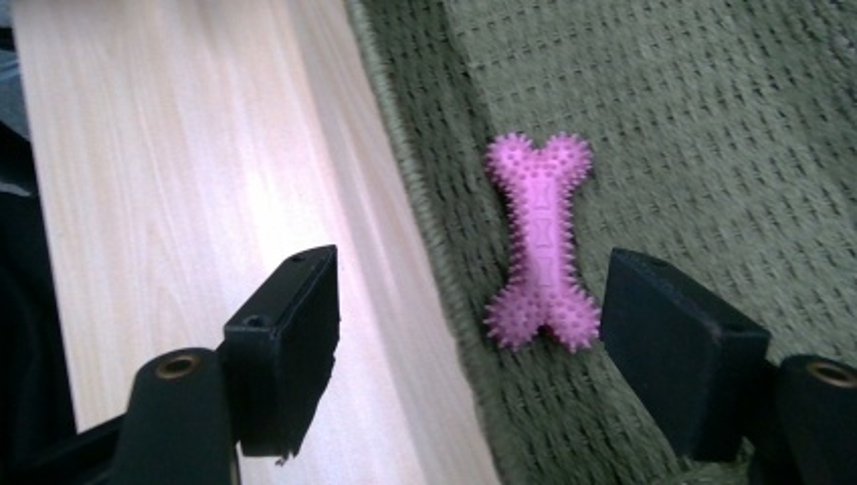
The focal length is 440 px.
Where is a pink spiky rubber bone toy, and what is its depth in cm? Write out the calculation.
Position in the image: (542, 298)
Opposite edges: (542, 323), (544, 146)
Size in pixels = sqrt((544 - 542)^2 + (323 - 146)^2) = 177 px
Physical size ≈ 9.6 cm
Depth = focal length * physical size / size in pixels = 440 * 9.6 / 177 = 23.9 cm
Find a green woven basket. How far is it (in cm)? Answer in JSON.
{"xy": [704, 87], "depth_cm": 27.0}
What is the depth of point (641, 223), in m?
0.26
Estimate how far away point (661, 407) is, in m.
0.08
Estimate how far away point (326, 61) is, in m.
0.30
